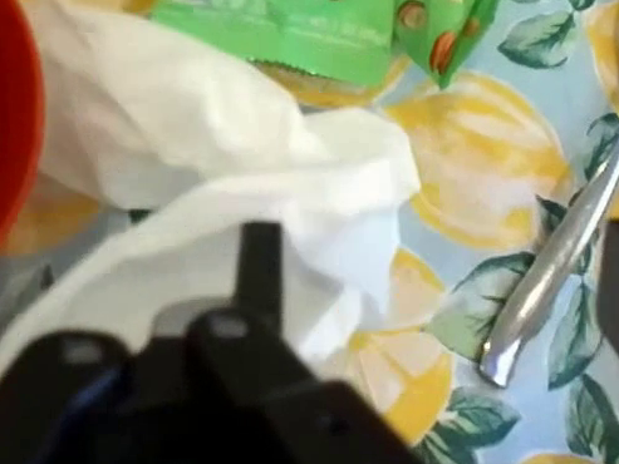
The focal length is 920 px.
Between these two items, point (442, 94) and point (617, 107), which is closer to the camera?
point (442, 94)

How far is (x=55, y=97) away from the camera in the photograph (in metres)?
0.26

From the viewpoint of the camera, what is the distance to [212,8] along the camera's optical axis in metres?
0.29

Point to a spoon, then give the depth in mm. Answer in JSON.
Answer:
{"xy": [580, 225], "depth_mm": 370}

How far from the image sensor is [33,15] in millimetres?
257

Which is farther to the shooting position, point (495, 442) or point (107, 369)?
point (495, 442)

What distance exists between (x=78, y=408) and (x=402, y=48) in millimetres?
261

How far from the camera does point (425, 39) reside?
0.32 m

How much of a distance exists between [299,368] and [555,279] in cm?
26.9

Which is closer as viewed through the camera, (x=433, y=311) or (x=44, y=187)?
(x=44, y=187)

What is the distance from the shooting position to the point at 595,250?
1.237ft

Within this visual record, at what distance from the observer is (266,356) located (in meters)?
0.12

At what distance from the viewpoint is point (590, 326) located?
37.6 centimetres

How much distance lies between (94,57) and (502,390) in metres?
0.20

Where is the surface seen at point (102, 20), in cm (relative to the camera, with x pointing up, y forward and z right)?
(5.9, 25.1, -5.8)

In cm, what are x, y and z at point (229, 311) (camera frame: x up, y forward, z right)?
(-1.1, 12.6, -1.1)

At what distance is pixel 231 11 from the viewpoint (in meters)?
0.29

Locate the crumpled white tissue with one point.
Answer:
[229, 176]

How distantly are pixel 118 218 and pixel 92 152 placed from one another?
0.04 meters
